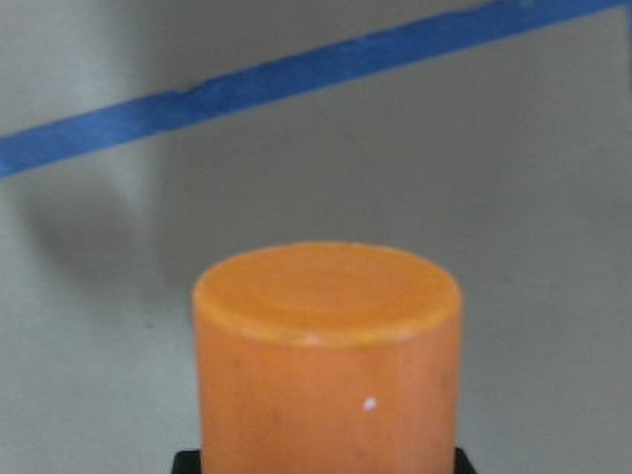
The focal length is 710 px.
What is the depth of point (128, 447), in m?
0.216
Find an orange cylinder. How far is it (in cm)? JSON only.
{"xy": [327, 339], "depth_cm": 10.7}
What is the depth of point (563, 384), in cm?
22.2
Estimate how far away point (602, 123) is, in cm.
19.7
